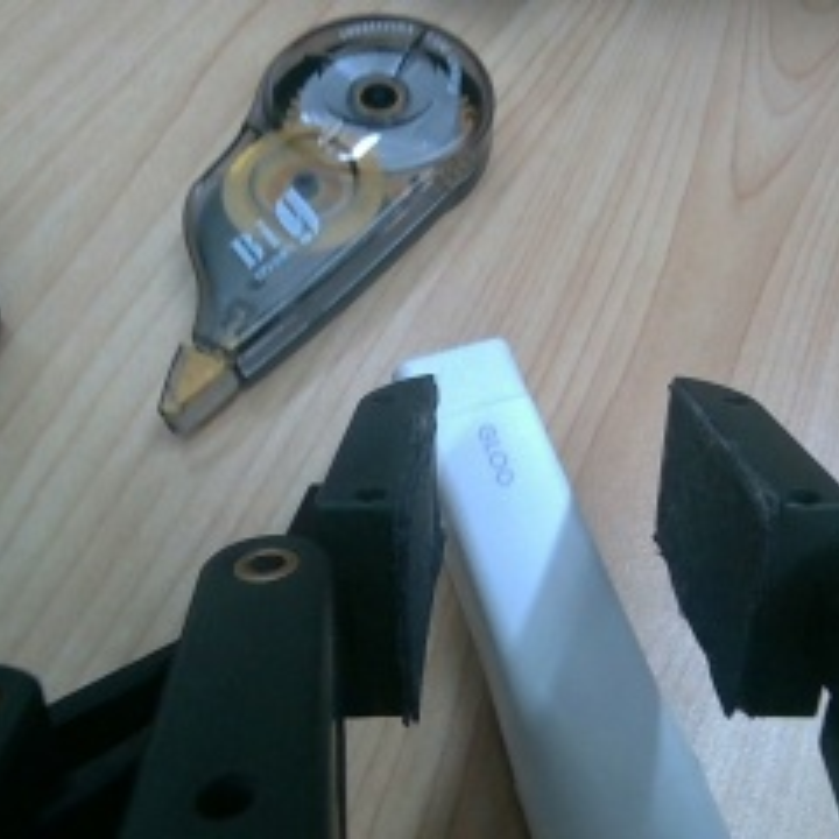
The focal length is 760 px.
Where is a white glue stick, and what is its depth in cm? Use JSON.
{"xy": [610, 777], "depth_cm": 9.5}
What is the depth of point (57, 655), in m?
0.117
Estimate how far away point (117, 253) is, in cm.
15.2
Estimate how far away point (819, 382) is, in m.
0.149
